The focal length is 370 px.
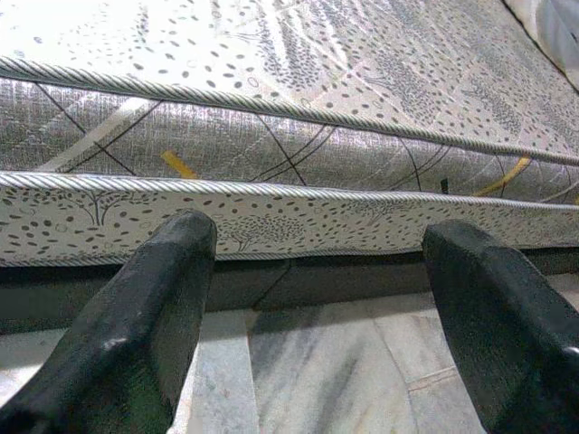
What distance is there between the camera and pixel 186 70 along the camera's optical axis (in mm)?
285

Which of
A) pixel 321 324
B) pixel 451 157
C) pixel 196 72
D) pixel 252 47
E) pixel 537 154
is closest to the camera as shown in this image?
pixel 196 72

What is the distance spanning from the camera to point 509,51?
659mm

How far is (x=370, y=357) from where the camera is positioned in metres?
0.708

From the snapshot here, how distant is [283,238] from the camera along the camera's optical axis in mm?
420

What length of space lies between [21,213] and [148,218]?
9.1 centimetres

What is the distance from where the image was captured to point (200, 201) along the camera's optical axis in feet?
1.046

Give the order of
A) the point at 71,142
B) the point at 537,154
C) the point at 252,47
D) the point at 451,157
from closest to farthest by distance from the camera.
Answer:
the point at 71,142
the point at 252,47
the point at 451,157
the point at 537,154

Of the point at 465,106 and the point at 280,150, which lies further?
the point at 465,106

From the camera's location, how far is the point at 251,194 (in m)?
0.322

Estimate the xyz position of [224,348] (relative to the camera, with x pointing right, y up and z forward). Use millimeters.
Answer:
(-106, -222, 602)

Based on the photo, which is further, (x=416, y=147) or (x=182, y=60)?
(x=416, y=147)

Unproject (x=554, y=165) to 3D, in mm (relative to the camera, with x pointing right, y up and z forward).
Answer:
(347, 62, 483)

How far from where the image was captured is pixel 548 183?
0.494 m

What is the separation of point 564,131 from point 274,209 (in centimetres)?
47.5

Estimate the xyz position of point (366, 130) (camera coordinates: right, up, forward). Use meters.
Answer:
(0.072, 0.076, 0.344)

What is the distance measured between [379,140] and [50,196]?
0.278 m

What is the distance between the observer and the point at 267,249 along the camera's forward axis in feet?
1.432

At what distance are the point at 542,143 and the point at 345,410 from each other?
1.694ft

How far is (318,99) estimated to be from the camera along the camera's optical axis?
334mm

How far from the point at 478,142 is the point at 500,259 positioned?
385 mm

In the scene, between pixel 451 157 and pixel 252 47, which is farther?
pixel 451 157

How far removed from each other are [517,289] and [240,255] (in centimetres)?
38.9
